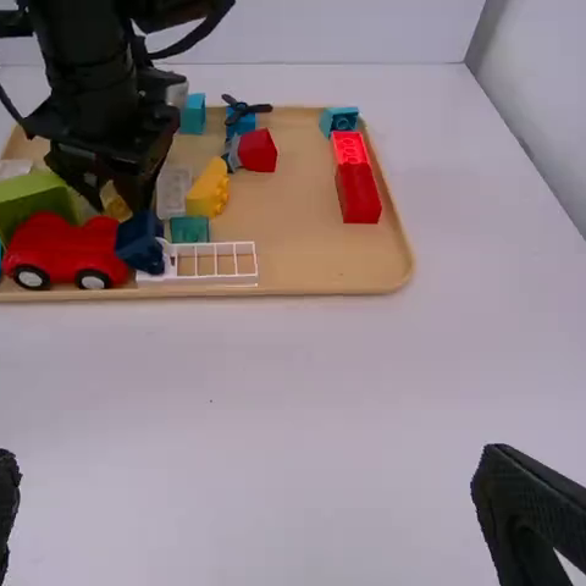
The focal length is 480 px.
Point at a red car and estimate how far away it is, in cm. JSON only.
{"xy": [51, 250], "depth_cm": 36.4}
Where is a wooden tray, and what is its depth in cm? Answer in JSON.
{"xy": [285, 210], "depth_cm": 45.0}
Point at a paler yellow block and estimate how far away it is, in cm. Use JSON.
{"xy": [209, 195], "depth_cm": 41.8}
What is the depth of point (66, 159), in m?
0.36
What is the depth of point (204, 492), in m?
0.29
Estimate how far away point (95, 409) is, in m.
0.33
